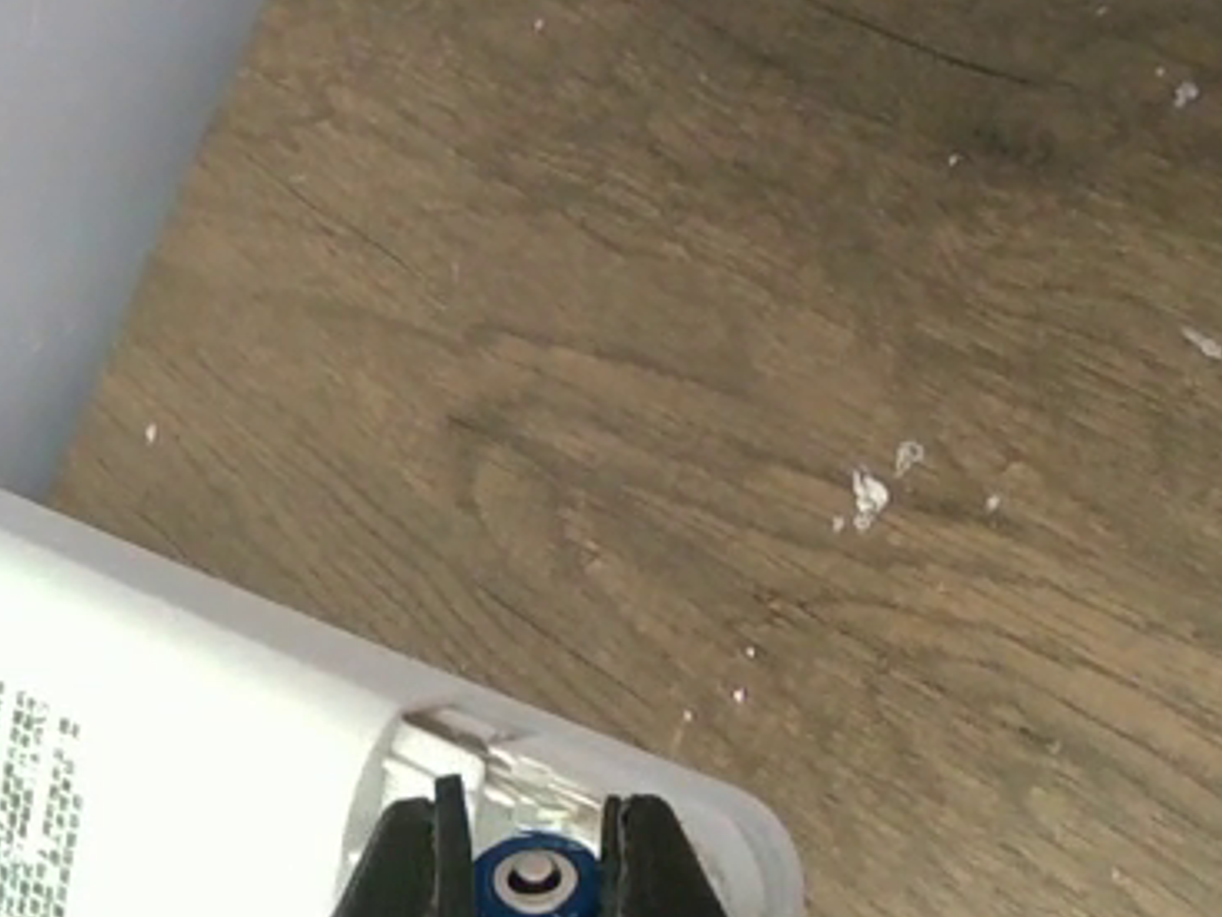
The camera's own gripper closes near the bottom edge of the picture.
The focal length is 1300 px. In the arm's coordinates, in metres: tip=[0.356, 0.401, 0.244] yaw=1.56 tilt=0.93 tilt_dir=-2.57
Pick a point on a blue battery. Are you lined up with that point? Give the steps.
Blue battery: pixel (539, 888)
Spot straight below the gripper: (596, 876)
Error right in the image ≈ 0.002 m
Error up in the image ≈ 0.000 m
Image right, in the arm's axes = (cos(yaw), sin(yaw)) = (cos(1.56), sin(1.56)) = (0.011, 1.000)
Image up, in the arm's axes = (-sin(yaw), cos(yaw)) = (-1.000, 0.011)
Move = error right * image right + error up * image up = 0.002 * (0.011, 1.000) + 0.000 * (-1.000, 0.011) = (0.000, 0.002) m
New position = tip + move = (0.356, 0.401) + (0.000, 0.002) = (0.356, 0.403) m
Distance to move = sqrt(0.000^2 + 0.002^2) = 0.002 m
Lined up (within 0.02 m)? 0.002 < 0.02, so yes
